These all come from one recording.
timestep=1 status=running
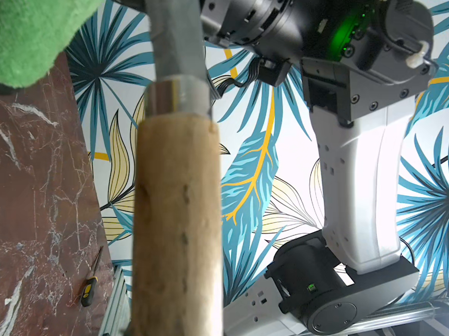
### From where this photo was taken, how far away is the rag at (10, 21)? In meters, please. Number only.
0.083

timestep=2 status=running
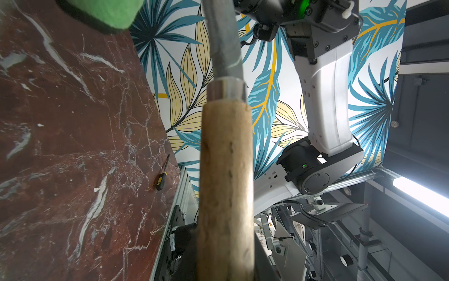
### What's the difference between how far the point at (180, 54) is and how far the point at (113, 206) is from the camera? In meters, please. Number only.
0.298

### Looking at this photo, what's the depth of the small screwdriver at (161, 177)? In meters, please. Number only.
0.428

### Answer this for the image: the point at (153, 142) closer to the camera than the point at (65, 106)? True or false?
False.

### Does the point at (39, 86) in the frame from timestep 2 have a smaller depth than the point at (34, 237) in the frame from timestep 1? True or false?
True.

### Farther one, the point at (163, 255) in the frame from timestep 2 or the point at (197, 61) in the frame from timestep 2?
point at (197, 61) in the frame from timestep 2

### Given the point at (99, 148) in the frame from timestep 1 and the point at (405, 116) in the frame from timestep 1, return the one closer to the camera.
point at (405, 116) in the frame from timestep 1

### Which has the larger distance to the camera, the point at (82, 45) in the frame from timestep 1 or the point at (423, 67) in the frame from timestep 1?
point at (82, 45) in the frame from timestep 1

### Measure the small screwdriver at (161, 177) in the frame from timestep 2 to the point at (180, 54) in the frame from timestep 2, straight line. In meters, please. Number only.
0.399

